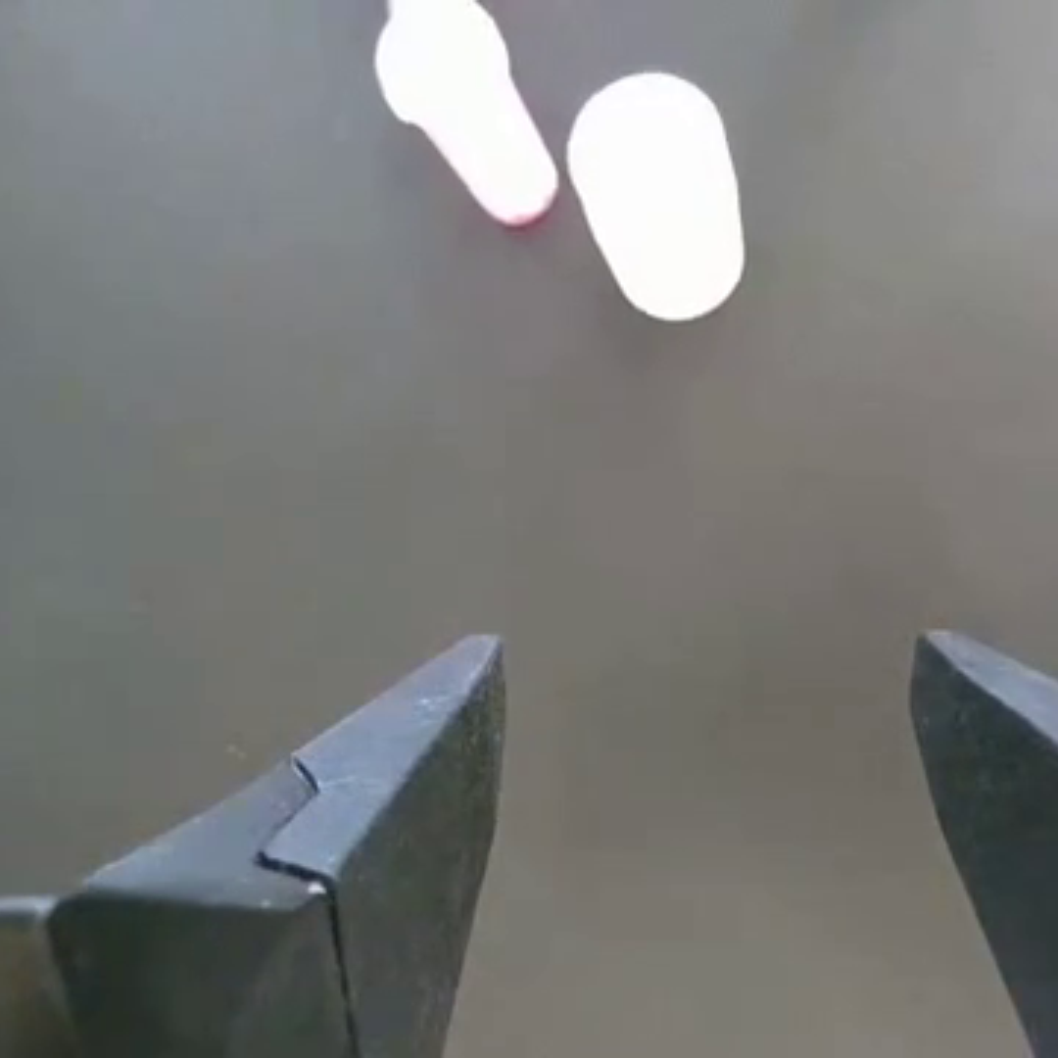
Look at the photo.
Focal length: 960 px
the pale oval blob at x=650, y=148 width, estimated: 33 millimetres.
